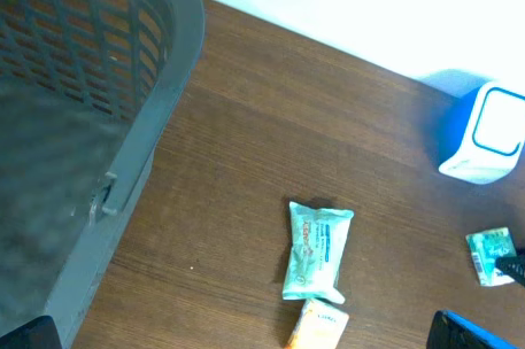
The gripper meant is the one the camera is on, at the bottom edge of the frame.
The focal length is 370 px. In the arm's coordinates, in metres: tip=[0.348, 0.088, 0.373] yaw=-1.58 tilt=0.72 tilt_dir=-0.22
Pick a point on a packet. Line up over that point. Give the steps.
Packet: pixel (321, 225)
Going straight down, the gripper lands at: (190, 305)
Offset right in the picture ≈ 0.165 m
Offset up in the picture ≈ 0.102 m
Picture right, in the arm's axes = (cos(yaw), sin(yaw)) = (cos(-1.58), sin(-1.58)) = (-0.009, -1.000)
Picture up, in the arm's axes = (-sin(yaw), cos(yaw)) = (1.000, -0.009)
Move = offset right · picture right + offset up · picture up = 0.165 · (-0.009, -1.000) + 0.102 · (1.000, -0.009) = (0.101, -0.166) m
Target = tip + move = (0.348, 0.088) + (0.101, -0.166) = (0.449, -0.078) m
Distance to move = √(0.101² + (-0.166)²) = 0.194 m
Lined up before moving (within 0.02 m)? 0.194 ≥ 0.02, so no
